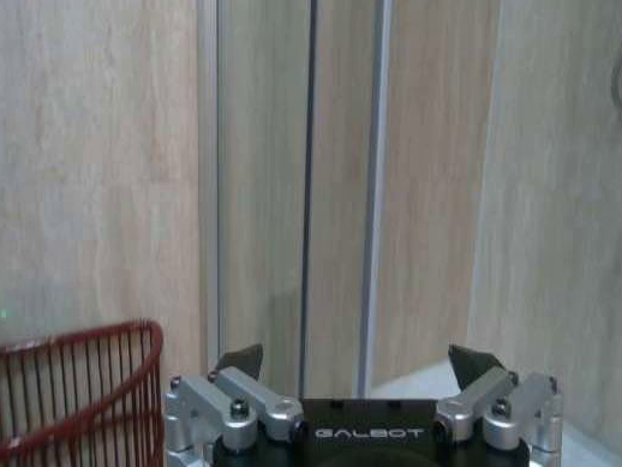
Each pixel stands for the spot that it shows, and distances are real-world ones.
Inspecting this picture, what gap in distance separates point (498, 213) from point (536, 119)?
0.225m

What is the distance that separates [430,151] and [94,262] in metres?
0.825

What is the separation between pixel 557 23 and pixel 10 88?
46.26 inches

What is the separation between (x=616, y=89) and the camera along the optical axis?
0.857 metres

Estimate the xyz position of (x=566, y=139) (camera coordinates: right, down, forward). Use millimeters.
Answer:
(658, -181, 961)

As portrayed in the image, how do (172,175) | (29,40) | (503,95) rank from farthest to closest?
(503,95), (172,175), (29,40)

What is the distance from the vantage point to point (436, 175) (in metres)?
1.098

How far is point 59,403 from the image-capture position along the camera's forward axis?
0.746m

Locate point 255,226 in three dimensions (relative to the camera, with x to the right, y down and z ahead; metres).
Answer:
(-0.115, -0.013, 0.846)

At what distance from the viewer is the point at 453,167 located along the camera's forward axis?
1.122 meters

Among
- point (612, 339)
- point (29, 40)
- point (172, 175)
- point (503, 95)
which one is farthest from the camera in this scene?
point (503, 95)

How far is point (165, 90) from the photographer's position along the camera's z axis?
2.421 ft

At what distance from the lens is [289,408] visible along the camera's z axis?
0.453 feet

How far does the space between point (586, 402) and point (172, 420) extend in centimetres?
112.4

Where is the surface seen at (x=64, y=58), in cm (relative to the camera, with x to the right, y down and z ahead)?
(-39.9, -21.4, 66.3)

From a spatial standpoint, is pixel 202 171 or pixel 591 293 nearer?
pixel 202 171

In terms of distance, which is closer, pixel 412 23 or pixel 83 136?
pixel 83 136

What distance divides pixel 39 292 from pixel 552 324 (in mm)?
1163

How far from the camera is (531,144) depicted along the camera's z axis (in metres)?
1.042

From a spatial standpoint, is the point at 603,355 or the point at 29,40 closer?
the point at 29,40

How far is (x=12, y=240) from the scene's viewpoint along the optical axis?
0.675 meters

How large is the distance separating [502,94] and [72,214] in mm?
1089

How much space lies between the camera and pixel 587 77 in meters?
0.907
